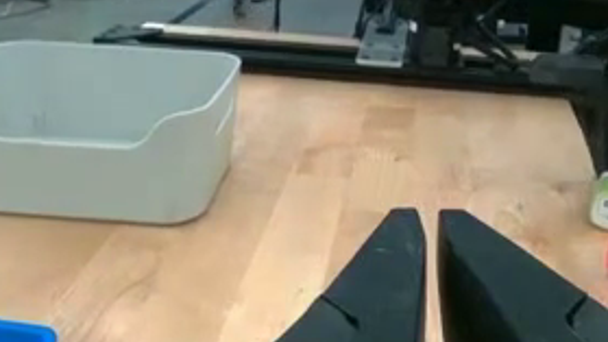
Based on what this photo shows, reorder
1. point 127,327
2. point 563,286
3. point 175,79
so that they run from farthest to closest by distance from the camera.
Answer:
point 175,79 → point 127,327 → point 563,286

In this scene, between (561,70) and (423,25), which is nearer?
(561,70)

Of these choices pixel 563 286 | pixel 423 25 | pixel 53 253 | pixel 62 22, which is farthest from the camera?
pixel 62 22

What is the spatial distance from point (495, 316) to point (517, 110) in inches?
26.74

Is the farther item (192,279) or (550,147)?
(550,147)

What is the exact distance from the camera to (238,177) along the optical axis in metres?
0.576

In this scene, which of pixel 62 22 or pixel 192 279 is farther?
pixel 62 22

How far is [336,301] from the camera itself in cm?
7.5

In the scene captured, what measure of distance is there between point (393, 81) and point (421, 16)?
0.079m

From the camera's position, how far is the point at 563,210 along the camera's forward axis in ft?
1.765

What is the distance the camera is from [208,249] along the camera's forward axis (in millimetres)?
482

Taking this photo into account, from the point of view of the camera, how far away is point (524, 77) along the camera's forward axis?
76.4cm

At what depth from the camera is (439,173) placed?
58.8cm

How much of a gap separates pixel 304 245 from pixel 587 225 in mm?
214

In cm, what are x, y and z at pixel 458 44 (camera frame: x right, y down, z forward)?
(17.6, -14.3, 78.2)

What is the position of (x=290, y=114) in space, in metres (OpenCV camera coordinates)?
(-0.011, -0.057, 0.697)

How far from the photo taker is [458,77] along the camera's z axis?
0.763 m

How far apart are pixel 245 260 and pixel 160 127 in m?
0.102

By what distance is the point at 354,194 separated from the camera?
555 millimetres

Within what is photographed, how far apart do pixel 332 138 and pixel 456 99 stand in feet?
0.580

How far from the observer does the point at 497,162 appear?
611 millimetres

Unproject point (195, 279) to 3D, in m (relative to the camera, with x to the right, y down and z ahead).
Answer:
(-0.066, 0.067, 0.452)

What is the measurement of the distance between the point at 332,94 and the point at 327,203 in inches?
9.06
